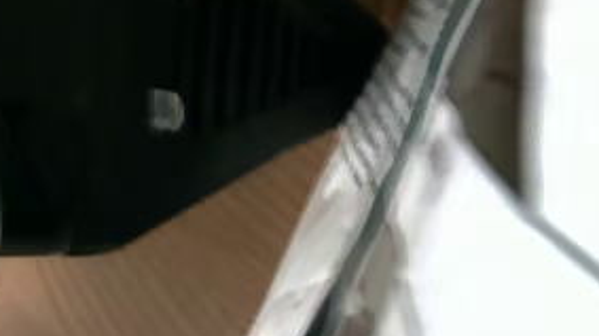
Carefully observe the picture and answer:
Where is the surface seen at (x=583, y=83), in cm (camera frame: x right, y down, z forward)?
(4.3, -1.3, 10.5)

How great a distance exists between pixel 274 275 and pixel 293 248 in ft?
0.04

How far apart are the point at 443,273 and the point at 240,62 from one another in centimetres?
4.9

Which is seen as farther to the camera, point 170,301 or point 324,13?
point 170,301

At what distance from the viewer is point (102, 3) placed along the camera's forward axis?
0.08 m

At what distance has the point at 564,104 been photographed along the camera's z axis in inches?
4.21

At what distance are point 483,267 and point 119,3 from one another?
0.230ft

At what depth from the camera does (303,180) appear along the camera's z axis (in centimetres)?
16.2

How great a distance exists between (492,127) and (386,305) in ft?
0.12

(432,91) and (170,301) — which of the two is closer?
(432,91)

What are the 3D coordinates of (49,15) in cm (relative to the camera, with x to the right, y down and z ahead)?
(-2.8, -1.7, 7.5)

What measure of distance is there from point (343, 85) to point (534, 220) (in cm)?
4.2

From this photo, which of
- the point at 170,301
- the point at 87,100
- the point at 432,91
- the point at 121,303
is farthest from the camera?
the point at 121,303

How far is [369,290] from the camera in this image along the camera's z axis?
127 millimetres

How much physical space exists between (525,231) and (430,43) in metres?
0.04

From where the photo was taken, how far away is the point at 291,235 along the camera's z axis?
16.2 cm

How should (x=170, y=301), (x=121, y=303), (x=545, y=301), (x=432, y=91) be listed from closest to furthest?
(x=545, y=301) → (x=432, y=91) → (x=170, y=301) → (x=121, y=303)

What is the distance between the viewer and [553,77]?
109mm

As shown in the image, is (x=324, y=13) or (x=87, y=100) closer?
(x=87, y=100)

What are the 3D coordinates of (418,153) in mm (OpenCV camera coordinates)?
(21, -3, 125)

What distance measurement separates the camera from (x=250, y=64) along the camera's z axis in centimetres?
10.8

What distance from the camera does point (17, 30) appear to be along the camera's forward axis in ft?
0.24

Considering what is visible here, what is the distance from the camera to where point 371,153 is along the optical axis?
0.13m
